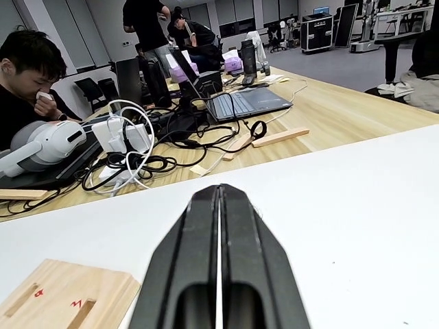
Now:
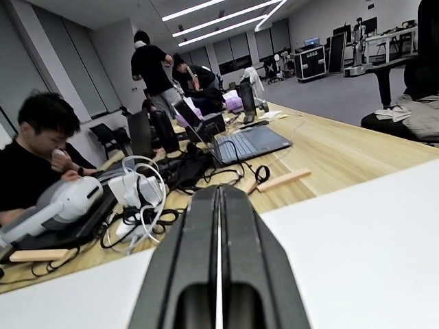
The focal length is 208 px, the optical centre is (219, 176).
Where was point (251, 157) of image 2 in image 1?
[248, 115]
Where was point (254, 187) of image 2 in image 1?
[248, 142]
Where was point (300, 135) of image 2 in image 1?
[301, 98]
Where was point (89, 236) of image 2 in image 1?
[70, 179]
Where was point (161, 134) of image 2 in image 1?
[153, 90]
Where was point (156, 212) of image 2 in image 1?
[142, 158]
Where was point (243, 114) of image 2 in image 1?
[242, 76]
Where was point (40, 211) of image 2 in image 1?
[15, 150]
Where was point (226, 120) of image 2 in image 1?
[223, 80]
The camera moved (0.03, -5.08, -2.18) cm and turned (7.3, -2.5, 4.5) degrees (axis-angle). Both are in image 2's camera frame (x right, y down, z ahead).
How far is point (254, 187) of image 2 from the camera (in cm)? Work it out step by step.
Same point in image 1: (248, 142)
Lens distortion: small
Without the rotation = (248, 142) rotated by (-7.3, 2.5, -4.5) degrees = (255, 166)
Shift in y = 166 - 187 = -21 px
Pixels from centre = 166 - 176 = -10 px
Depth = (focal length * move down - pixels from centre * move ahead) / shift = (208 * (-5.08) - (-10) * (-2.18)) / (-21) = (-1056.64 - 21.8) / (-21) = -1078.44 / (-21) = 51.4 cm
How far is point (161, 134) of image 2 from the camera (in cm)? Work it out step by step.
Same point in image 1: (153, 90)
Lens distortion: small
Without the rotation = (153, 90) rotated by (-7.3, 2.5, -4.5) degrees = (160, 125)
Shift in y = 125 - 134 = -9 px, too small to triangulate
Estimated depth ~ 103.2 cm
